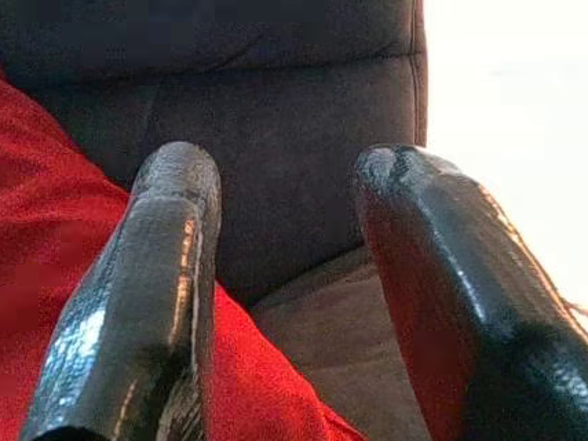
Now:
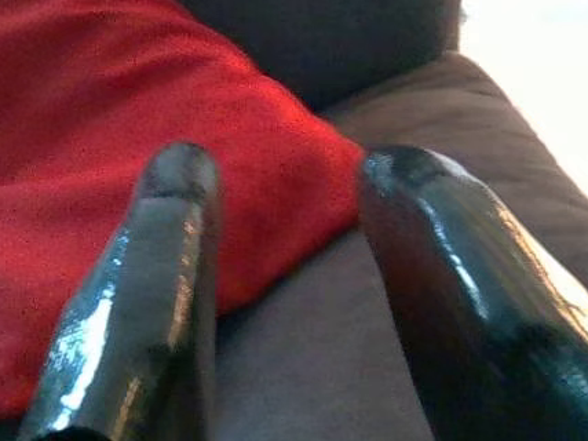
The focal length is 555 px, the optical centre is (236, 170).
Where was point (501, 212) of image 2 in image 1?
on the gripper
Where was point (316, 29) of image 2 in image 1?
[274, 207]
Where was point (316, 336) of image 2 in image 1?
out of view
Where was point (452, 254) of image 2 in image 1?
on the gripper
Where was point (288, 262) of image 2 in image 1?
out of view
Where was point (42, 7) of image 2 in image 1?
out of view
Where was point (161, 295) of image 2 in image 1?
on the gripper
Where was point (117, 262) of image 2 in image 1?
on the gripper
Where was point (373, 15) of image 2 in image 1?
[333, 191]
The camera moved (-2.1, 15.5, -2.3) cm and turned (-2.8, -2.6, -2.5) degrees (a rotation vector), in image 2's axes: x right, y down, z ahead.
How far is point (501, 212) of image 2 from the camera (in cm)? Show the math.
In image 1: it moves with the camera, so can't triangulate
Depth by eye: about 6.9 cm
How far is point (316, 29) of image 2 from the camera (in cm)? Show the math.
In image 1: (274, 207)
Lens distortion: small
Corrected for the turn = (274, 207) rotated by (2.8, 2.6, 2.5) degrees = (298, 182)
Shift in y = 182 - 29 = 153 px
Pixels from centre = 182 - 170 = 12 px
Depth = (focal length * move down - pixels from centre * move ahead) / shift = (555 * 15.5 - 12 * (-2.3)) / 153 = (8602.5 - (-27.6)) / 153 = 8630.1 / 153 = 56.4 cm
